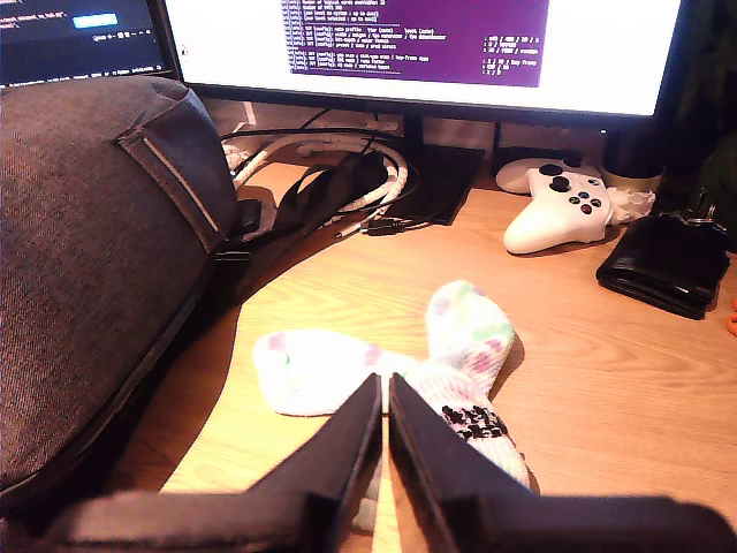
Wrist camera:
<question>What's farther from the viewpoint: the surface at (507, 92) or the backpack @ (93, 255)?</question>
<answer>the surface at (507, 92)</answer>
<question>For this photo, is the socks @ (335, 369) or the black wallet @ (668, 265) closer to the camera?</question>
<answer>The socks is closer.</answer>
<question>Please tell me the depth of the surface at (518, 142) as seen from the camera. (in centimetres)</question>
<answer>I'd estimate 66.0 cm.</answer>
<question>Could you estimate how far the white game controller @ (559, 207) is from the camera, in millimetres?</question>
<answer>About 508 mm from the camera.</answer>
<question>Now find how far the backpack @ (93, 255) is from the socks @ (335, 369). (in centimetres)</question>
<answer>They're about 18.4 cm apart.</answer>
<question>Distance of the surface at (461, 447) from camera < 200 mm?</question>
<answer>yes</answer>
